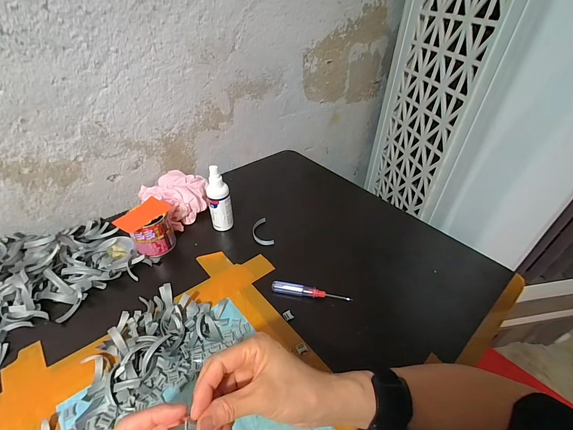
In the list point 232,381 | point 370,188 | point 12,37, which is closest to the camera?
point 232,381

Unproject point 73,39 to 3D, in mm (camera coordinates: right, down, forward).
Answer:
(-309, -255, 410)

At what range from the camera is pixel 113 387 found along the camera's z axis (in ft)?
1.046

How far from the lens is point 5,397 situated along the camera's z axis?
0.324m

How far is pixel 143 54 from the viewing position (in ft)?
1.555

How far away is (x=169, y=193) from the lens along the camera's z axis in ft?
1.760

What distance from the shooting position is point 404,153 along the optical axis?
31.03 inches

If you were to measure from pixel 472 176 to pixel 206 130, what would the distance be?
57.3 centimetres

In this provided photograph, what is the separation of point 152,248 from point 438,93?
67.2cm

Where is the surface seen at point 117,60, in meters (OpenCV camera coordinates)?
(-0.272, -0.250, 0.456)

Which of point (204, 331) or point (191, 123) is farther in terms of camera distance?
point (191, 123)

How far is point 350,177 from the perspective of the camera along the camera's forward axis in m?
1.137

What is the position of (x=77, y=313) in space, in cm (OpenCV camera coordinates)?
(-30.6, 14.4, 41.3)

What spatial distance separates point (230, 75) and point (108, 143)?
27.5 centimetres

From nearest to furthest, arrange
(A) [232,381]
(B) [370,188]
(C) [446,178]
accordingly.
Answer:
(A) [232,381], (C) [446,178], (B) [370,188]

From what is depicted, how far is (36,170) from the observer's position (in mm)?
456

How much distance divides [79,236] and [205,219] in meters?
0.227

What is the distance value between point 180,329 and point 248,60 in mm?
538

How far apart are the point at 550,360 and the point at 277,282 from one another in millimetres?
1130

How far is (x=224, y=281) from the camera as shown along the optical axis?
45.2 centimetres

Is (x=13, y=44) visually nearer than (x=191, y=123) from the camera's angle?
Yes

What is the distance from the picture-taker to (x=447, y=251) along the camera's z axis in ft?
1.756

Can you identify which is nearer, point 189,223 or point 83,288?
point 83,288
